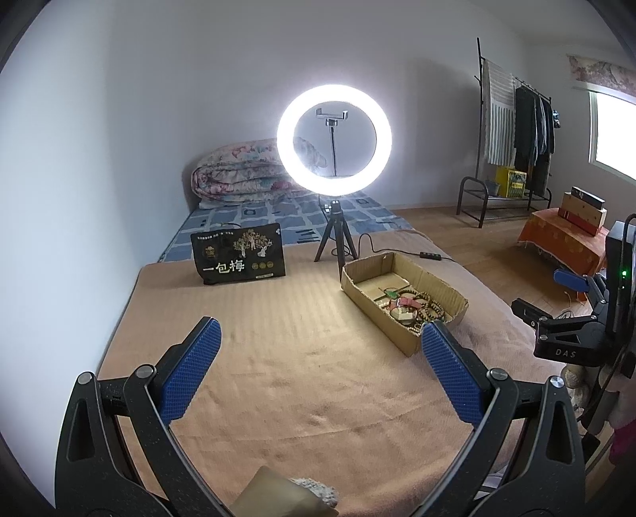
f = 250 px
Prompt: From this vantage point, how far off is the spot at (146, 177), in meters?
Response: 0.701m

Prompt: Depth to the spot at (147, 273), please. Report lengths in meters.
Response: 0.630m

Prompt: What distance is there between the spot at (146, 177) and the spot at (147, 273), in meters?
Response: 0.354m

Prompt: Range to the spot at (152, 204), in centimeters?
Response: 75.3cm

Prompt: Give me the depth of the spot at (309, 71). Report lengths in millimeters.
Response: 1413mm

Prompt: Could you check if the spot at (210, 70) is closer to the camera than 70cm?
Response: No

